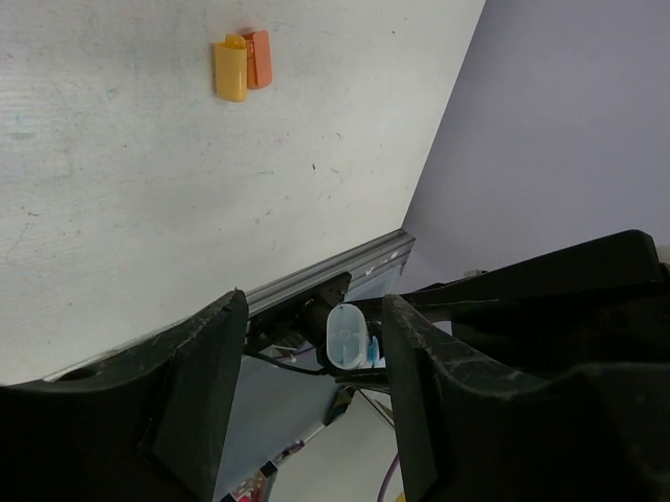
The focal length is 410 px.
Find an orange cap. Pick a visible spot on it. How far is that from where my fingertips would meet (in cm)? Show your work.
Where the fingertips would meet: at (312, 301), depth ≈ 14.9 cm
Orange cap: at (259, 60), depth ≈ 31.2 cm
Ahead = object depth − fingertip depth = 31.2 − 14.9 = 16.3 cm
Right of the fingertips ≈ -4.7 cm
Down from the fingertips ≈ -16.6 cm
Straight-line distance = √(ahead² + right² + down²) = √(16.3² + (-4.7)² + (-16.6)²) = 23.7 cm
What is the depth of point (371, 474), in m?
2.54
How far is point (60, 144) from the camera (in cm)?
25.9
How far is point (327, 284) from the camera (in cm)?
62.4
